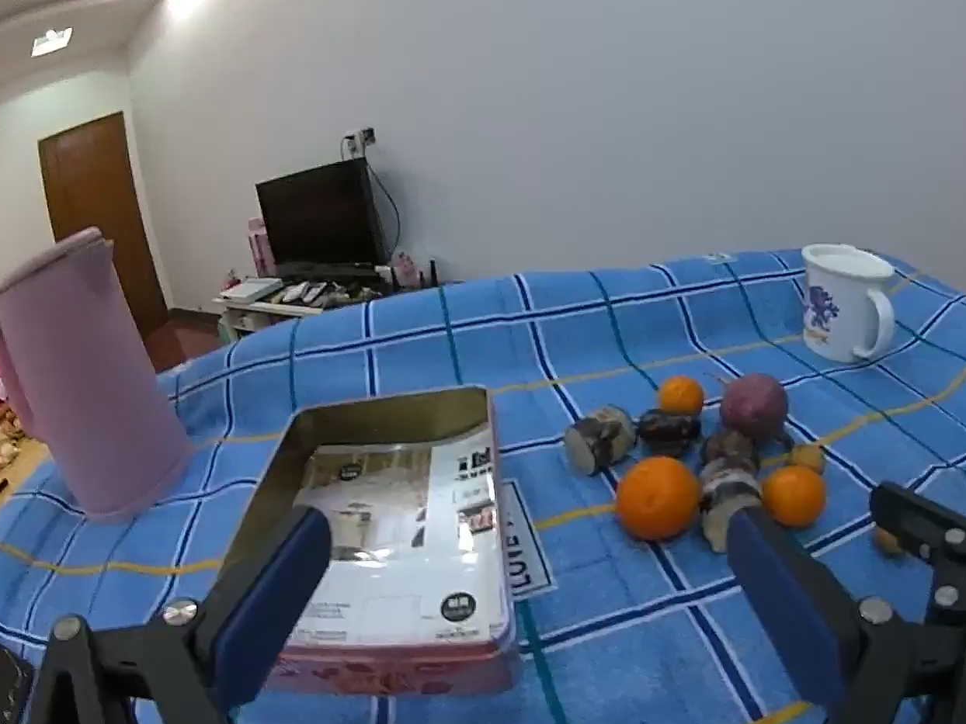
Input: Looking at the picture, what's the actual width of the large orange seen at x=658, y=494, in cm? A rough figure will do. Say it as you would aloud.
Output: five centimetres
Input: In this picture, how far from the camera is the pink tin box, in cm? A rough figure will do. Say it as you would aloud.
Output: twenty-two centimetres
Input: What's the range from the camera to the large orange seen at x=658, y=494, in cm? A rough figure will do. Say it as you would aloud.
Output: twenty-four centimetres
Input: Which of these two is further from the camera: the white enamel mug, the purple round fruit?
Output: the white enamel mug
